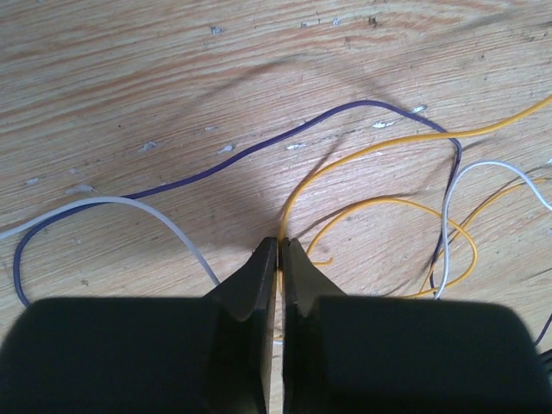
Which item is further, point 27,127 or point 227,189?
point 227,189

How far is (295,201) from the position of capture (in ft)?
0.48

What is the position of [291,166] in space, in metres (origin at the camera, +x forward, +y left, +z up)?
(0.136, -0.006, 0.016)

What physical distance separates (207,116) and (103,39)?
0.121ft

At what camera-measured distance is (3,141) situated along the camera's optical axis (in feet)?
0.33

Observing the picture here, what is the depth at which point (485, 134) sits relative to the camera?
0.16 meters

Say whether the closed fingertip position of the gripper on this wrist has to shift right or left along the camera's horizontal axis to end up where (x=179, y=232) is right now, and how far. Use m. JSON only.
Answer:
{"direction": "left", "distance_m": 0.033}

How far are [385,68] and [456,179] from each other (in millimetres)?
73

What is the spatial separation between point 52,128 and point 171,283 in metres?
0.08

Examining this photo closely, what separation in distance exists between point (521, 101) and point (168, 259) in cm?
17.3

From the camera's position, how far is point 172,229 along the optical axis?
0.444ft

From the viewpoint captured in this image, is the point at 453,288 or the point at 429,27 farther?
the point at 453,288

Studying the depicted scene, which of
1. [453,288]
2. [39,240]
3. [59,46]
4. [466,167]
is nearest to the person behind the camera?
[59,46]

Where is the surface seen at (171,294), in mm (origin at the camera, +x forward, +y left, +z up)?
(153, 48, -39)

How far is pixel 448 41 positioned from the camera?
0.417 ft

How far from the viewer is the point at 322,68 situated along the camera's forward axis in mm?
119

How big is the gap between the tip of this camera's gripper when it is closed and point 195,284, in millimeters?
35

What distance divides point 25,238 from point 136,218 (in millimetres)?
38

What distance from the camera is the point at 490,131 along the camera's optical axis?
157mm

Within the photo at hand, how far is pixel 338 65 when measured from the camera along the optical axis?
0.12 m

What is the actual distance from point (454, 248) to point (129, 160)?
180 millimetres

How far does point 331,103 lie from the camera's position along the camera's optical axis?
12.7 centimetres

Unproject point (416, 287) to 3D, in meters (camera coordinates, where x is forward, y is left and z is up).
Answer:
(0.207, -0.086, -0.049)

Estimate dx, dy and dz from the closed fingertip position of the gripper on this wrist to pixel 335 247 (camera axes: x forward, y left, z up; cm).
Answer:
(1.8, -3.5, -0.1)

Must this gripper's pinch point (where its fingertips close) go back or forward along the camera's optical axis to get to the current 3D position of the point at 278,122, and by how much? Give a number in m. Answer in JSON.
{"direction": "back", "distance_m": 0.025}

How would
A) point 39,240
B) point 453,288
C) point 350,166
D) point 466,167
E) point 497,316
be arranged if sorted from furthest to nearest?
point 453,288, point 466,167, point 350,166, point 39,240, point 497,316

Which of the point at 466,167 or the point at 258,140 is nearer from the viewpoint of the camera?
the point at 258,140
